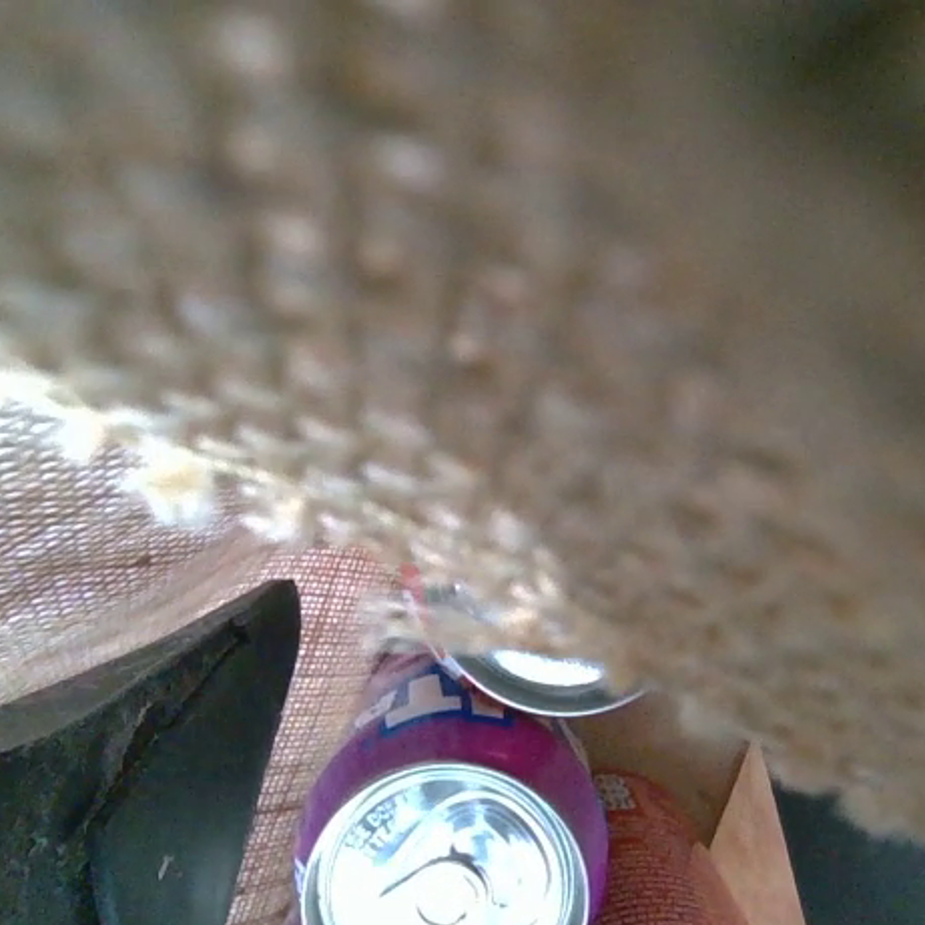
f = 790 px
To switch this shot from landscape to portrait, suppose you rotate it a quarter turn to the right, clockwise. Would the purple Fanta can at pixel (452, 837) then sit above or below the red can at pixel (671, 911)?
above
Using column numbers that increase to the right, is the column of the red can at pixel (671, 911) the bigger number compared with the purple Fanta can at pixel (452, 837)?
yes
